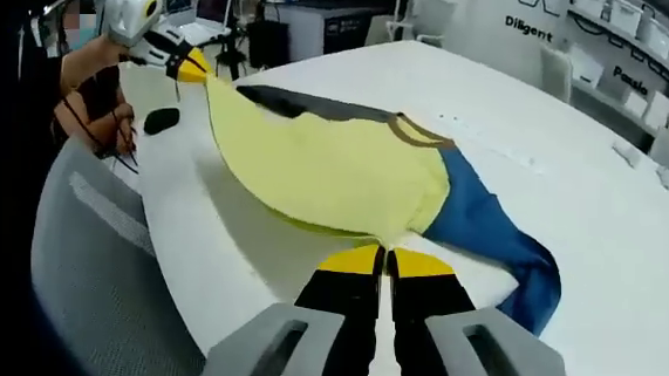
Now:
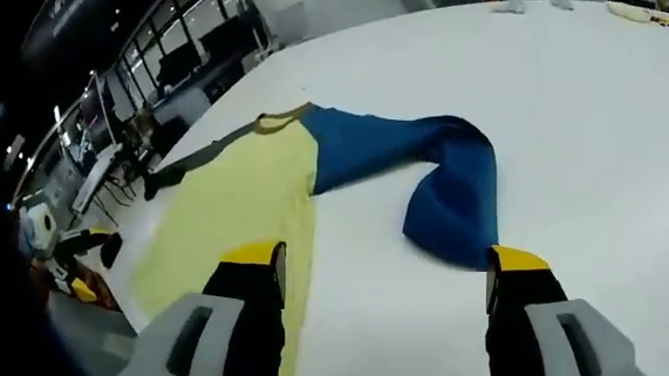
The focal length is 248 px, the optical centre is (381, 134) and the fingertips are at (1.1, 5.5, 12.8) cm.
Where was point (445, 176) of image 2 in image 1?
[522, 301]
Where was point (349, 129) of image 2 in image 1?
[475, 197]
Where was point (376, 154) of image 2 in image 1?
[487, 244]
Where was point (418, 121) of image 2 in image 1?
[524, 236]
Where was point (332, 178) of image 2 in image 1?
[440, 232]
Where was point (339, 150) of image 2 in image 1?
[460, 211]
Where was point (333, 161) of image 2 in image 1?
[453, 221]
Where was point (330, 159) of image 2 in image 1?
[450, 214]
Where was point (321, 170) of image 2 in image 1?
[439, 218]
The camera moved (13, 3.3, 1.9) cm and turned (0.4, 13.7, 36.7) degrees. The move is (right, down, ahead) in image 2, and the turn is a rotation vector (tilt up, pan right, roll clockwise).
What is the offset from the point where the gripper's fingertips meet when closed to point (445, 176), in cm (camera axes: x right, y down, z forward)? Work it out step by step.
In image 1: (522, 301)
Lens distortion: too large to triangulate
Depth by eye: about 21.3 cm
Right of the camera: about 5.7 cm
Down from the camera: about 3.7 cm
Offset = (right, down, depth) - fingertips = (5.7, 3.7, 21.3) - (1.1, 5.5, 12.8) = (4.6, -1.8, 8.5) cm
Is that point where the fingertips would close? no
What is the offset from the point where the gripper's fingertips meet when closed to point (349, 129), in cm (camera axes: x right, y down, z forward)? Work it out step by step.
In image 1: (475, 197)
Lens distortion: too large to triangulate
Depth by eye: about 34.6 cm
Right of the camera = (x - centre x) * depth / focal length = (349 - 381) * 34.6 / 248 = -4.5 cm
Down from the camera = (y - centre y) * depth / focal length = (129 - 134) * 34.6 / 248 = -0.7 cm
Offset = (right, down, depth) - fingertips = (-4.5, -0.7, 34.6) - (1.1, 5.5, 12.8) = (-5.6, -6.2, 21.8) cm
Is that point where the fingertips would close? no
